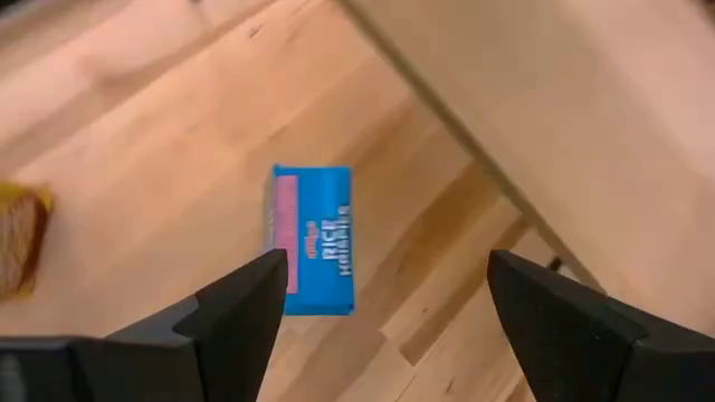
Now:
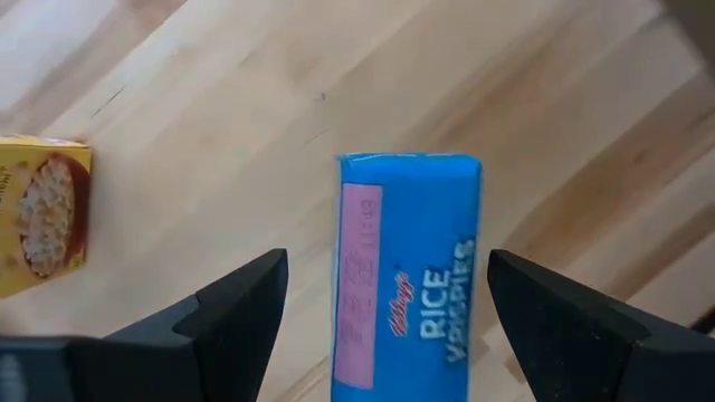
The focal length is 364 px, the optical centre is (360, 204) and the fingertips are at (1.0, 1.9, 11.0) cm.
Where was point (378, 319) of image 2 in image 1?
[300, 249]
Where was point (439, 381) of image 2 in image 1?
[337, 287]
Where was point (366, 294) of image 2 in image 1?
[292, 235]
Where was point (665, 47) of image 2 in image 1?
[450, 147]
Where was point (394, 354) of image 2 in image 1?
[313, 267]
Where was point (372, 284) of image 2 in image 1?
[295, 229]
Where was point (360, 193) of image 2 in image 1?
[285, 180]
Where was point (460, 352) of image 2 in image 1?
[346, 270]
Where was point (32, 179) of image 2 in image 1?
[10, 210]
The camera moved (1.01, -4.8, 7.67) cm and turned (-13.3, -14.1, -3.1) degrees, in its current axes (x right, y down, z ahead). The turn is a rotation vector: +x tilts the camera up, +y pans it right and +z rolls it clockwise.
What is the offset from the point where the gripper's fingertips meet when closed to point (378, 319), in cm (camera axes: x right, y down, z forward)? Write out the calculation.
Match in image 1: (300, 249)
Lens distortion: small
Corrected for the turn = (300, 249) rotated by (13.3, 14.1, 3.1) degrees = (391, 163)
Disparity in y = 163 - 319 = -156 px
Pixels from centre = 163 - 204 = -41 px
Depth = (focal length * move down - pixels from centre * move ahead) / disparity = (364 * (-4.8) - (-41) * 7.67) / (-156) = (-1747.2 - (-314.47)) / (-156) = -1432.73 / (-156) = 9.2 cm
Right of the camera = (x - centre x) * depth / focal length = (378 - 360) * 9.2 / 364 = 0.5 cm
Down from the camera = (y - centre y) * depth / focal length = (319 - 204) * 9.2 / 364 = 2.9 cm
From the fingertips = (right, down, depth) - fingertips = (0.5, 2.9, 9.2) - (1.0, 1.9, 11.0) = (-0.5, 1.0, -1.8) cm
If I closed now, would that point be between the fingertips? yes
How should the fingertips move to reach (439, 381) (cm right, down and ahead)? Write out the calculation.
Match in image 1: (337, 287)
Lens distortion: small
Corrected for the turn = (337, 287) rotated by (13.3, 14.1, 3.1) degrees = (425, 202)
Disparity in y = 202 - 381 = -179 px
Pixels from centre = 202 - 204 = -2 px
Depth = (focal length * move down - pixels from centre * move ahead) / disparity = (364 * (-4.8) - (-2) * 7.67) / (-179) = (-1747.2 - (-15.34)) / (-179) = -1731.86 / (-179) = 9.7 cm
Right of the camera = (x - centre x) * depth / focal length = (439 - 360) * 9.7 / 364 = 2.1 cm
Down from the camera = (y - centre y) * depth / focal length = (381 - 204) * 9.7 / 364 = 4.7 cm
From the fingertips = (right, down, depth) - fingertips = (2.1, 4.7, 9.7) - (1.0, 1.9, 11.0) = (1.1, 2.8, -1.3) cm
If I closed now, would that point be between the fingertips? no
